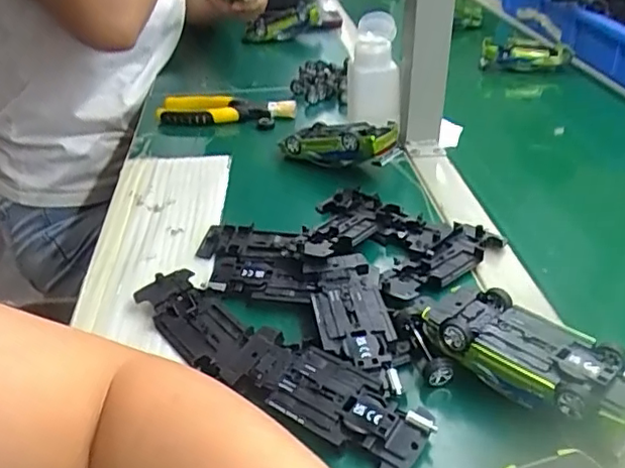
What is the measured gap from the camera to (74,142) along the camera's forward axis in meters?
0.862

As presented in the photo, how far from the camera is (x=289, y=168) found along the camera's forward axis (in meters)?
0.643

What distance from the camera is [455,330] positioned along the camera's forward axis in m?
0.361

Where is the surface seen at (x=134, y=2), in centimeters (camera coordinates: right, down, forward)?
(-20.7, -27.0, 70.9)

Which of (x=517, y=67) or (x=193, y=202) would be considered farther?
(x=517, y=67)

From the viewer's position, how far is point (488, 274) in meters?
0.478

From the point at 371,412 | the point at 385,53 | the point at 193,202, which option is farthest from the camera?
the point at 385,53

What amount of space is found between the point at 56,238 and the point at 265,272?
20.19 inches

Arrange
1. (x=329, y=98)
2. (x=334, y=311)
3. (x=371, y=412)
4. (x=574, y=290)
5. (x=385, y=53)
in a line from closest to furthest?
(x=371, y=412)
(x=334, y=311)
(x=385, y=53)
(x=329, y=98)
(x=574, y=290)

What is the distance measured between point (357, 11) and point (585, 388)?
5.802 feet

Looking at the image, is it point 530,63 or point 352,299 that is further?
point 530,63

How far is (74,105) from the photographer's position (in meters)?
0.841

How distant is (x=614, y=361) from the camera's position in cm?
33.8

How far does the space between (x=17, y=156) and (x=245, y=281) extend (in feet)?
1.859

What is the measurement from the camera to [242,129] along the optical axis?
2.380 feet

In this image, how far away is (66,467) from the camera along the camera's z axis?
0.872ft

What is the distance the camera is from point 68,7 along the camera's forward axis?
0.740 metres

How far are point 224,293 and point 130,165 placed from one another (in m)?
0.263

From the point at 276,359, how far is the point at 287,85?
55.2 cm

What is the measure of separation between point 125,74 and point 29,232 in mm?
262

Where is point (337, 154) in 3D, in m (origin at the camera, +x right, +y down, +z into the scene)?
(0.025, -0.079, 0.601)

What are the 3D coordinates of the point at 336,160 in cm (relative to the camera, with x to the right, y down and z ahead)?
(2.5, -7.4, 60.9)

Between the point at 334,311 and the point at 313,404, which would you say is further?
the point at 334,311
